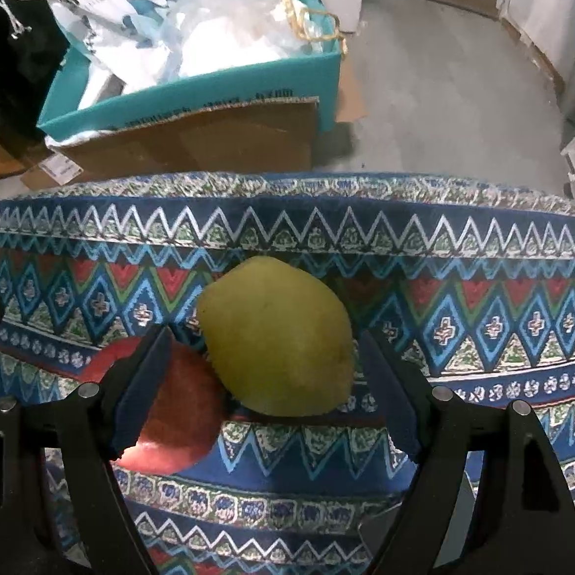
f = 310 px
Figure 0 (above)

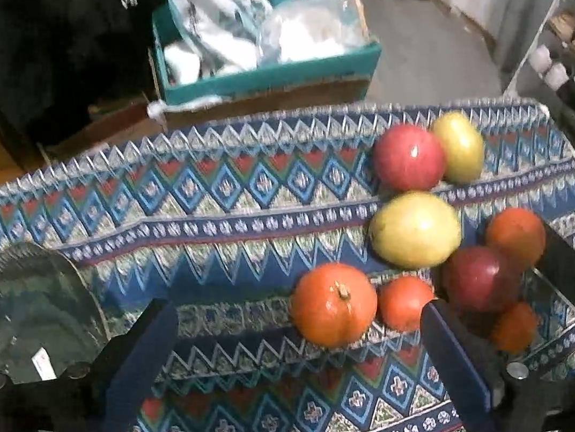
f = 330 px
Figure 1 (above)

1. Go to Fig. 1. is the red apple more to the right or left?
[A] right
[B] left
A
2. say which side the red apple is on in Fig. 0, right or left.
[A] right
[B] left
B
